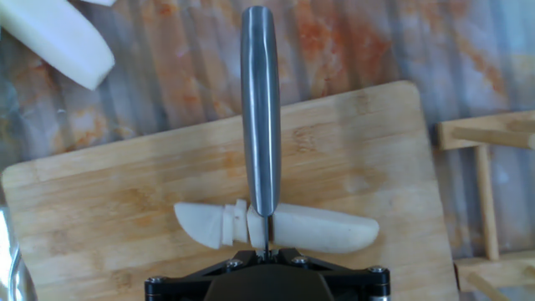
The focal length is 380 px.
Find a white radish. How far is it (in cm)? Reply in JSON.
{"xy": [313, 229], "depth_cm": 28.3}
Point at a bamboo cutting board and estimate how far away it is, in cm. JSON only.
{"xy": [92, 196], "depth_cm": 30.5}
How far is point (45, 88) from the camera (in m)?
0.316
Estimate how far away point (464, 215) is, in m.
0.309
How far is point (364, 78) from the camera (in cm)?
30.5
